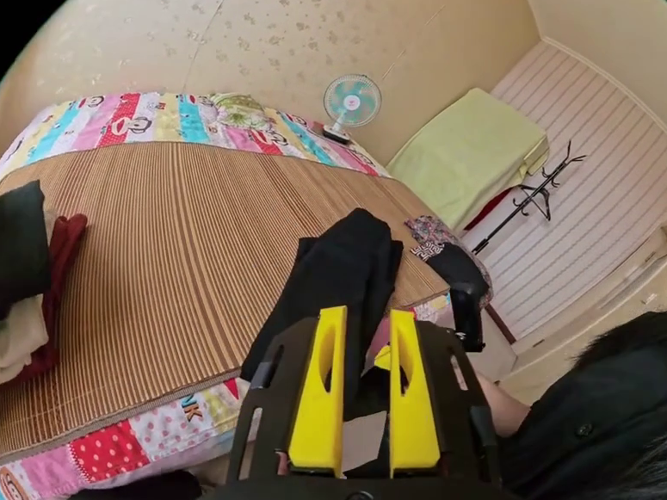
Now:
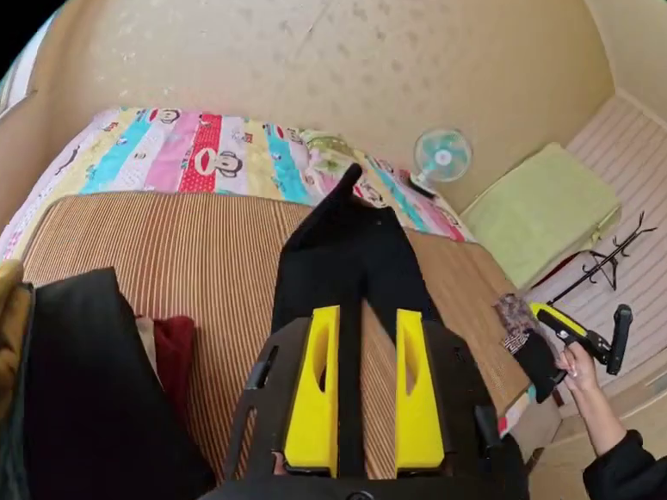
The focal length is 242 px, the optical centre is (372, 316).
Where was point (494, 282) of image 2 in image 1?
[408, 207]
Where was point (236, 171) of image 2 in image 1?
[145, 129]
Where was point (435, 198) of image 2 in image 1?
[349, 143]
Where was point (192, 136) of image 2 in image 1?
[112, 111]
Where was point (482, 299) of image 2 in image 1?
[392, 218]
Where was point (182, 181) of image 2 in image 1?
[100, 141]
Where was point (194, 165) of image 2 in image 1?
[111, 129]
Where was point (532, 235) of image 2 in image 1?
[457, 175]
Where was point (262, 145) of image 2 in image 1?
[172, 109]
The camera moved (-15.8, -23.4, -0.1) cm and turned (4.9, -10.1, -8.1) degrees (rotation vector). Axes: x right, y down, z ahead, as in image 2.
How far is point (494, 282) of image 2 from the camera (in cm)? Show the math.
Match in image 1: (408, 207)
Lens distortion: too large to triangulate
Depth by eye ≈ 115.1 cm
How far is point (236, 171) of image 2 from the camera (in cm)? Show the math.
Match in image 1: (145, 129)
Lens distortion: too large to triangulate
Depth by eye ≈ 62.3 cm
